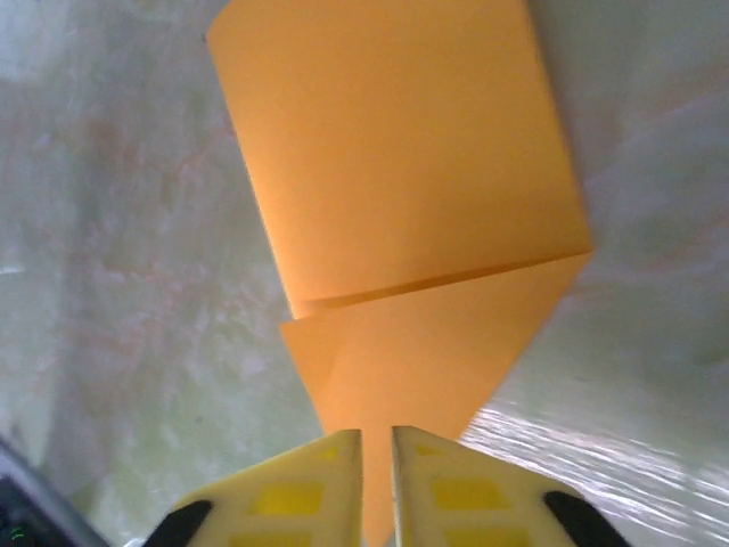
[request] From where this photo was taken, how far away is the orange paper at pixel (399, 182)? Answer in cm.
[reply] The depth is 13.5 cm.
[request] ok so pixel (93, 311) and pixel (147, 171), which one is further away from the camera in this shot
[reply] Pixel (93, 311) lies farther out.
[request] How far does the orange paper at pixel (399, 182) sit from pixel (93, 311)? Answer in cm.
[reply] Roughly 23.9 cm in a straight line.
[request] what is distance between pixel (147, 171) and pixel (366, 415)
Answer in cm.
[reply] About 16.8 cm apart.
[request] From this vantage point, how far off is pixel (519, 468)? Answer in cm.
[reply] The camera is 7.1 cm from pixel (519, 468).
